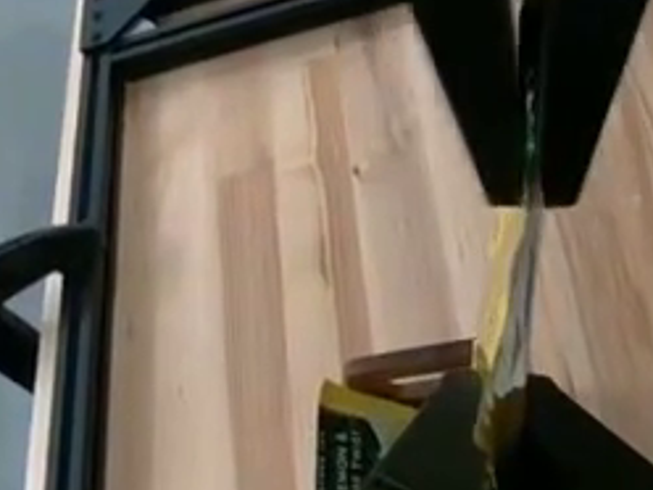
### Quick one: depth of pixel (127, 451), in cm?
about 43.5 cm

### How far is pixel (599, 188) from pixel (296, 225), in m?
about 0.164 m

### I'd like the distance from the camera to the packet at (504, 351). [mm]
about 98 mm

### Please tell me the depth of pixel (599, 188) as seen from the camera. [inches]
about 16.7 in

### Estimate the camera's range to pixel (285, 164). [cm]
about 50.2 cm

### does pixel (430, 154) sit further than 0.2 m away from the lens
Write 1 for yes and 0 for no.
1

